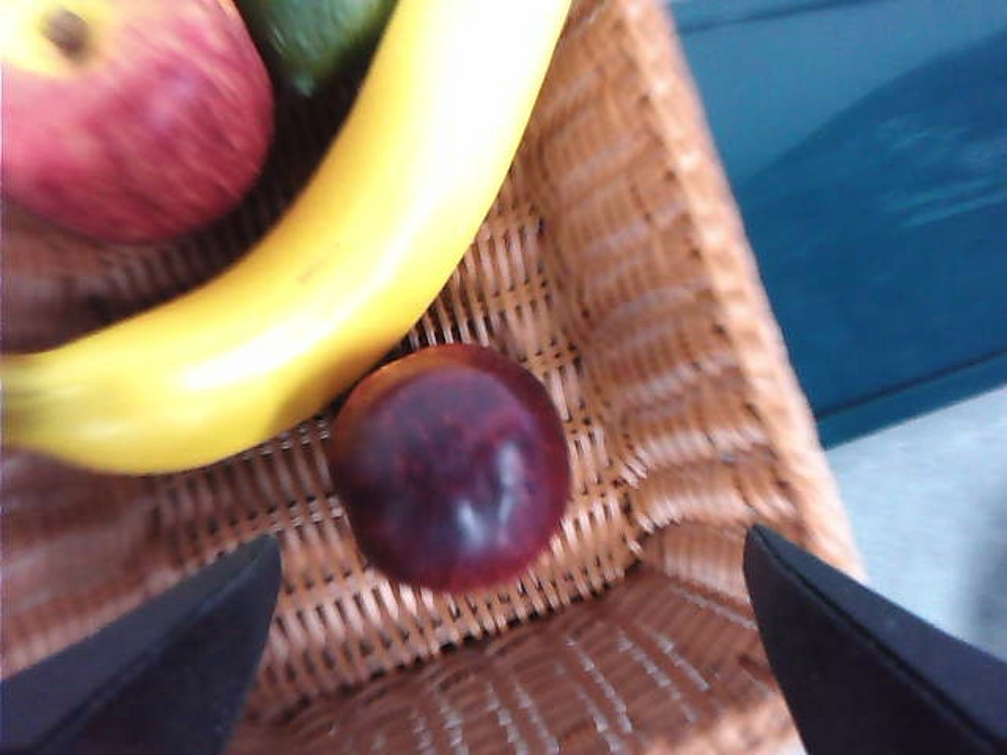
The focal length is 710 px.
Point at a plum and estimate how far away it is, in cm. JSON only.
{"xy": [452, 466], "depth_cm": 15.3}
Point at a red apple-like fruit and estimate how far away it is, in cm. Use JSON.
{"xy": [134, 118], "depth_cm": 14.9}
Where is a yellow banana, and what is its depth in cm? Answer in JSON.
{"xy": [301, 301], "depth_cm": 16.8}
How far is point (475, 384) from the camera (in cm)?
16.0
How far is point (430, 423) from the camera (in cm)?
15.3
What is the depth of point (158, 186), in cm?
15.7
